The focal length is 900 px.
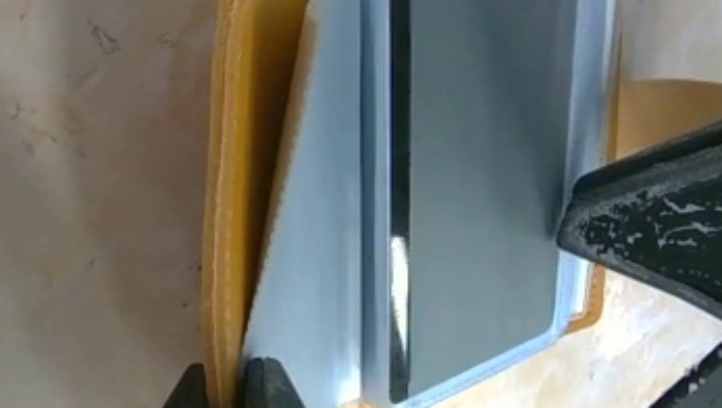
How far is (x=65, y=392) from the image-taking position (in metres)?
0.156

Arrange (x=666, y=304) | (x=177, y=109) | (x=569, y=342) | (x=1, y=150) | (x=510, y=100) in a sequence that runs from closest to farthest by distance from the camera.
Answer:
(x=1, y=150) < (x=177, y=109) < (x=510, y=100) < (x=569, y=342) < (x=666, y=304)

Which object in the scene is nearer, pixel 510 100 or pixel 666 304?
pixel 510 100

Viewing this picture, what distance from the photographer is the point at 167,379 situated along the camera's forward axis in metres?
0.171

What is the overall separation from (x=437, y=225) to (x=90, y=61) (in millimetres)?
78

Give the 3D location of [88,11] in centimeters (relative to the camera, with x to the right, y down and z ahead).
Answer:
(-4.4, -3.1, 14.3)

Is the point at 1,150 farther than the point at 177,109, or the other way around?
the point at 177,109

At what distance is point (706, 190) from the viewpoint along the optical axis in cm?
19.0

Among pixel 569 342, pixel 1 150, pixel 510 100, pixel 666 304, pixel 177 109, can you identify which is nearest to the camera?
pixel 1 150

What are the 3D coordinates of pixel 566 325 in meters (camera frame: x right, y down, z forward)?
(0.050, 0.031, 0.230)

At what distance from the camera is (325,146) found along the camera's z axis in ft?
0.530

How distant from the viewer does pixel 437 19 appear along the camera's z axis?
17.5cm

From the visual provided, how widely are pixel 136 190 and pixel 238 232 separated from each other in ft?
0.096

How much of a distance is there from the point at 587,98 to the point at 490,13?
42 millimetres

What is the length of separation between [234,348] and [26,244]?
0.041 meters

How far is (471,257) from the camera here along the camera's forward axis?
0.196 meters

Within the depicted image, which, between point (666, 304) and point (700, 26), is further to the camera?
point (666, 304)

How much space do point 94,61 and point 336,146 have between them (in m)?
0.046

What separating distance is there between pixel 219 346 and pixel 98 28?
0.184 ft

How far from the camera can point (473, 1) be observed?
0.593 ft

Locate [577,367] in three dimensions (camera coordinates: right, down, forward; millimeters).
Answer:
(61, 47, 265)

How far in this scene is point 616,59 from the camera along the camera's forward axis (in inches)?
8.91

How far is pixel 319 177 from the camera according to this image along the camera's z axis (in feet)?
0.529
